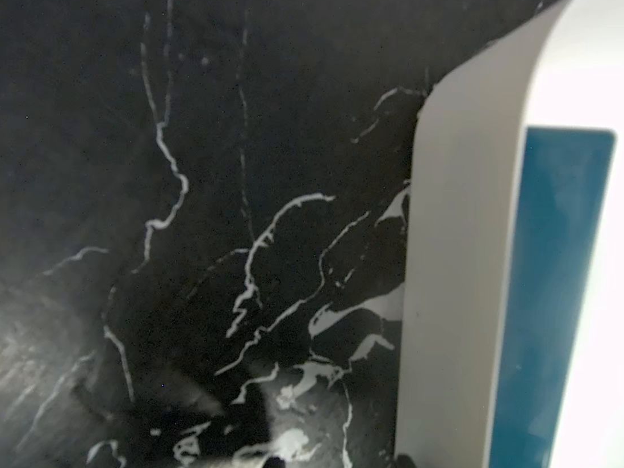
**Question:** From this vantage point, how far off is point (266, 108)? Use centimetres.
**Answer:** 8.7 centimetres.

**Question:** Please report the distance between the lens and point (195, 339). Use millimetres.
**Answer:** 89 millimetres.

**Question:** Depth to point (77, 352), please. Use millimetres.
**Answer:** 82 millimetres.

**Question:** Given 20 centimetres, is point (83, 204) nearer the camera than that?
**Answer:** Yes.

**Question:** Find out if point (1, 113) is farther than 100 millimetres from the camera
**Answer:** No.

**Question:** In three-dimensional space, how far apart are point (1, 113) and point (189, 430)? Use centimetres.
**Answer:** 7.2 centimetres.

